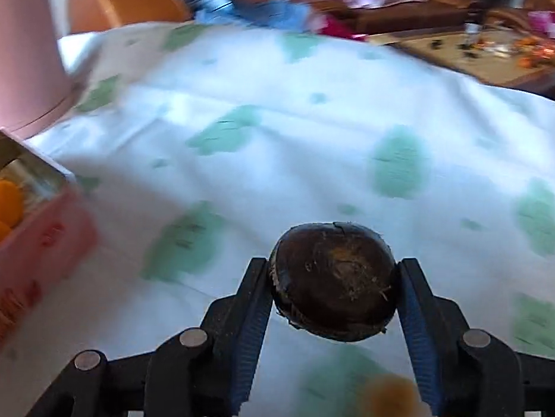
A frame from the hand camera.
**is the dark brown round fruit at (x=335, y=283) thinner than 6 cm across
Answer yes or no.**
Yes

**How far does the dark brown round fruit at (x=335, y=283) lie from the point of view of this shot? Roughly is fine.**
10 cm

